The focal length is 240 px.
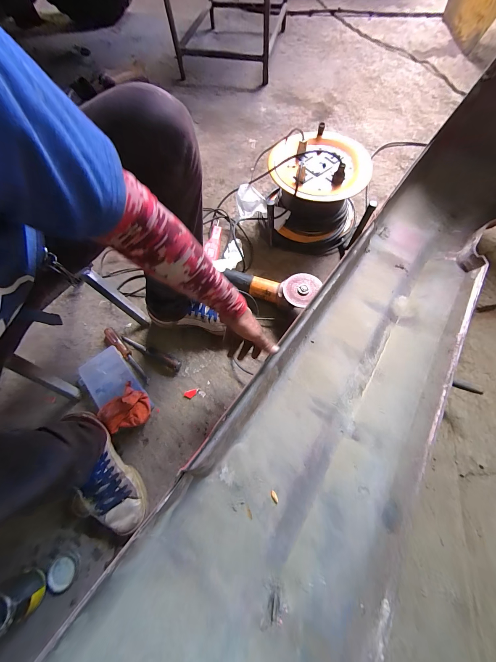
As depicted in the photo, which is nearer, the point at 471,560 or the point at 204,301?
the point at 204,301

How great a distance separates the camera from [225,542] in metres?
0.398

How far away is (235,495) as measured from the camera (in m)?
0.437

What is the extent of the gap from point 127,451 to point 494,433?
892 millimetres

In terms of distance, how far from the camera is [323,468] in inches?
18.39

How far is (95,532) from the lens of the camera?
0.509 meters

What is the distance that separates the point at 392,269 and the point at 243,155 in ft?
2.488

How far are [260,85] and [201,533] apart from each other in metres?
1.796

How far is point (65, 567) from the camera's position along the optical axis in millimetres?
488

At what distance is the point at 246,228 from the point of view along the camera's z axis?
0.852 metres

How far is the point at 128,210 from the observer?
256mm

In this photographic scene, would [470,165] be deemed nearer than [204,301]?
No

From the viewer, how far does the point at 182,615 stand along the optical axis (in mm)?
340

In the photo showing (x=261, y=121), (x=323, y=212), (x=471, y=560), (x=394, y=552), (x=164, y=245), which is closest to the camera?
(x=164, y=245)

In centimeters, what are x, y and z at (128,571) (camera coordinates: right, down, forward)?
(-17.3, 34.8, 35.2)

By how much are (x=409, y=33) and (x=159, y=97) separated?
206.5 centimetres

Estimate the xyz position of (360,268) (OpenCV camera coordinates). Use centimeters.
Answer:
(34.3, -19.2, 74.5)

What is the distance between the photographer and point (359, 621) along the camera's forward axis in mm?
322

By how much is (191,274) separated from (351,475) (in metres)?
0.456

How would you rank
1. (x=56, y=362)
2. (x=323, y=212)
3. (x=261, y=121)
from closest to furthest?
(x=56, y=362) → (x=323, y=212) → (x=261, y=121)

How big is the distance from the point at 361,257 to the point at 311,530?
2.274 feet

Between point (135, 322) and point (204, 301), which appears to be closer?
point (204, 301)

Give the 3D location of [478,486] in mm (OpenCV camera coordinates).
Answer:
(524, 353, 553)
